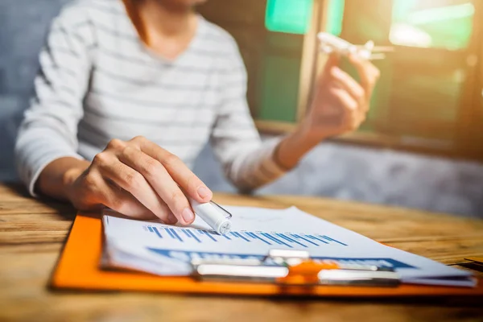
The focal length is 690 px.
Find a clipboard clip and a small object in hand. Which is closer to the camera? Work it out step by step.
Clipboard clip: pixel (293, 270), depth ≈ 36.1 cm
Small object in hand: pixel (351, 48), depth ≈ 70.7 cm
Compare the depths: 36.1 < 70.7
Closer: clipboard clip
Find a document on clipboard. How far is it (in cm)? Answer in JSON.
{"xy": [259, 241], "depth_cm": 43.3}
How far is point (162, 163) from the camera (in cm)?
48.0
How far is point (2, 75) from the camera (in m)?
0.96
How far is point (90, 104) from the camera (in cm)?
83.5
